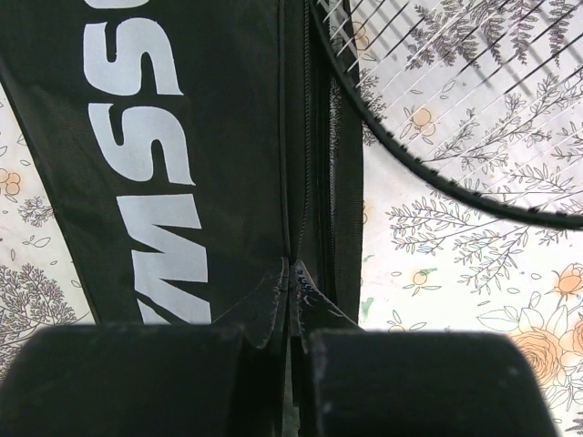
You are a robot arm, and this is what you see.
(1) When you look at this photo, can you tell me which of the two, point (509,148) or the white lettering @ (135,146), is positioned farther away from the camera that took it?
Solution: point (509,148)
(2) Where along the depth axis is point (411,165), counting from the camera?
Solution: approx. 20.0 cm
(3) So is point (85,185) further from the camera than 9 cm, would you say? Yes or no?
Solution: yes
